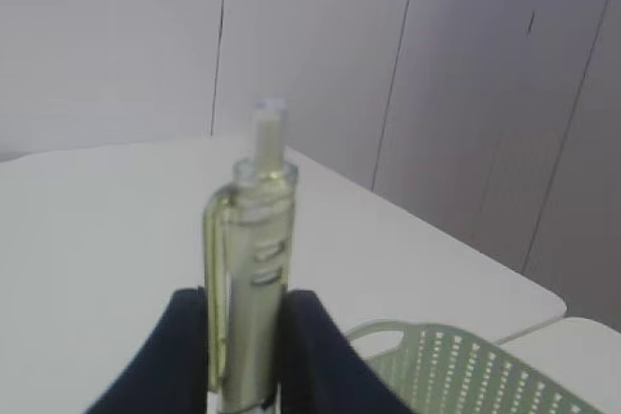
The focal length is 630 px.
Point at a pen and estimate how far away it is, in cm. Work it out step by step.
Pixel: (253, 270)
Edge pixels: (207, 298), (280, 304)
Apparent size = √((280 - 207)² + (304 - 298)²) = 73 px
Physical size ≈ 1.3 cm
Distance = focal length × physical size / apparent size = 630 × 1.3 / 73 = 11.2 cm
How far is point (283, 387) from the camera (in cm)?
10.6
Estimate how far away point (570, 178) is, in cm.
152.0
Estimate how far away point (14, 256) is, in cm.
63.5
